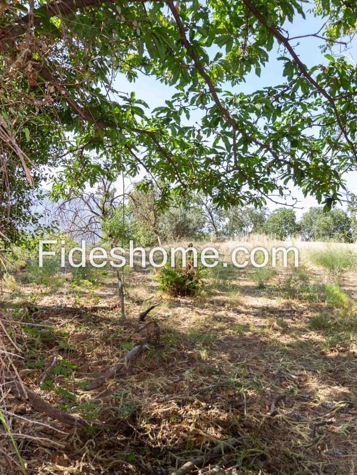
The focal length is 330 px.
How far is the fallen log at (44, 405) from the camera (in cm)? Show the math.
Edge pixels: (11, 383), (83, 427)
Physical span ≈ 38.8 cm
Span in the image = √((83 − 11)² + (427 − 383)²) = 84 px
Distance from the camera = focal length × physical span / span in the image = 330 × 38.8 / 84 = 152.4 cm
